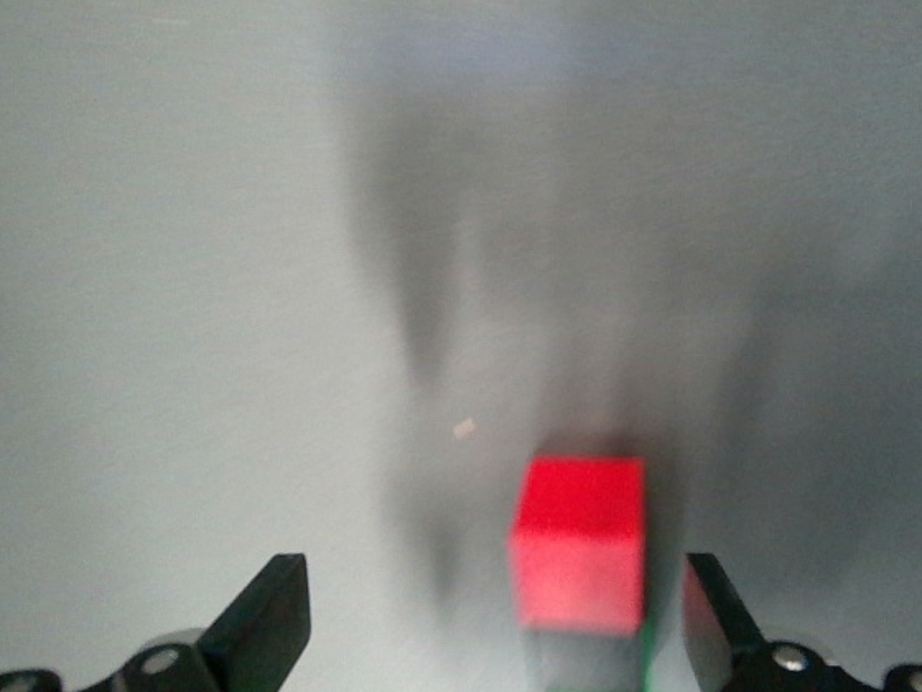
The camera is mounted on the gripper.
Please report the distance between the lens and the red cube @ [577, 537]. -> 15.6 centimeters
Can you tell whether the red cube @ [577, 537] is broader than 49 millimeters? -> no
